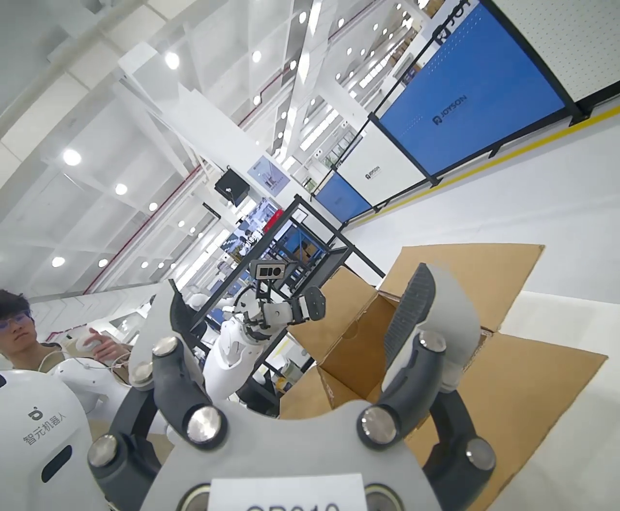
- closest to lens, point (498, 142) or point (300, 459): point (300, 459)
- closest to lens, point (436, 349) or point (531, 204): point (436, 349)
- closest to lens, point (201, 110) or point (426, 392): point (426, 392)
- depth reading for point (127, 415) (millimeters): 67
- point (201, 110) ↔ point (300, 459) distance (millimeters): 4456
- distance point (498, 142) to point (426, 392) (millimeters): 2761
